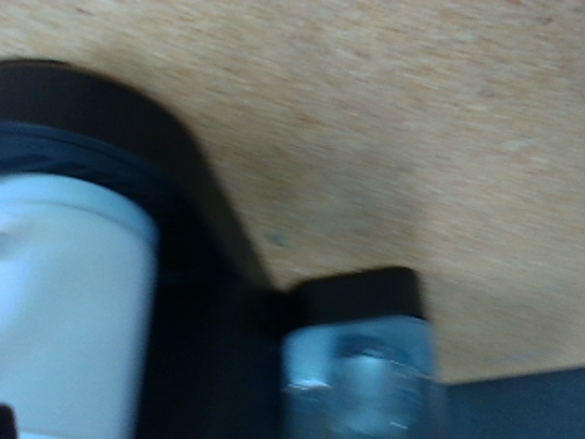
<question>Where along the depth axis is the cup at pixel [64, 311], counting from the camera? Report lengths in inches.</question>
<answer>6.6 in</answer>
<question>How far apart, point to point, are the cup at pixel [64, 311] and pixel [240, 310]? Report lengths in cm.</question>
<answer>8.8 cm</answer>
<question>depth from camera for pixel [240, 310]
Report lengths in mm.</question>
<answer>243 mm</answer>
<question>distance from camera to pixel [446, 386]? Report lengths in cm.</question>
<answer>46.6 cm</answer>
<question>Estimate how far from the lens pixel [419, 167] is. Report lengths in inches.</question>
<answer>9.3 in</answer>
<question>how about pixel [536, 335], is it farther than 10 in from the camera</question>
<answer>yes</answer>
